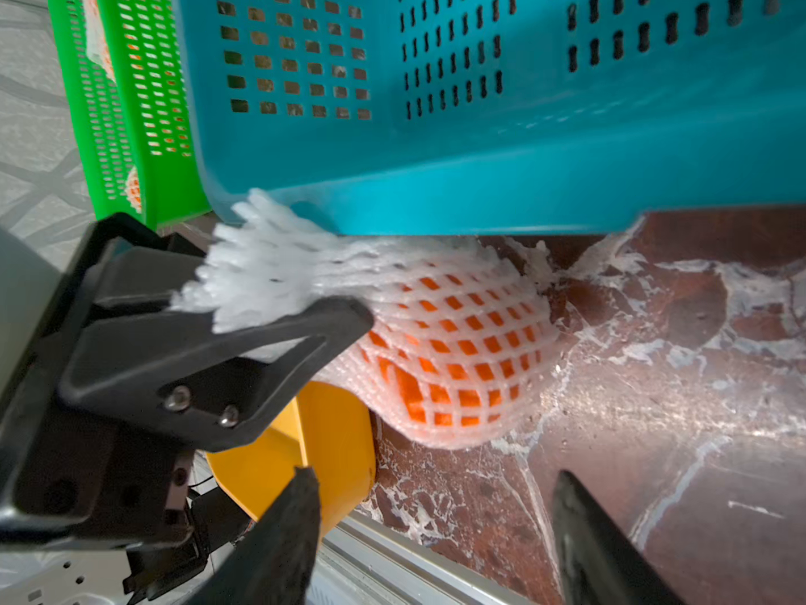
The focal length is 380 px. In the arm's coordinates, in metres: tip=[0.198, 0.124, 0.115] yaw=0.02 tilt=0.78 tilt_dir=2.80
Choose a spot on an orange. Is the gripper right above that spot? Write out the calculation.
Orange: pixel (458, 359)
Where the gripper would land: (598, 345)
Gap right in the picture ≈ -0.019 m
Gap up in the picture ≈ 0.014 m, ignoring height (the point only appears below the landing spot because of the viewpoint)
Picture right, in the arm's axes = (cos(yaw), sin(yaw)) = (cos(0.02), sin(0.02)) = (1.000, 0.020)
Picture up, in the arm's axes = (-sin(yaw), cos(yaw)) = (-0.020, 1.000)
Move = gap right · picture right + gap up · picture up = -0.019 · (1.000, 0.020) + 0.014 · (-0.020, 1.000) = (-0.019, 0.014) m
New position = tip + move = (0.198, 0.124) + (-0.019, 0.014) = (0.179, 0.138) m
Distance to move = √((-0.019)² + 0.014²) = 0.024 m
Lined up (within 0.02 m)? 0.024 ≥ 0.02, so no
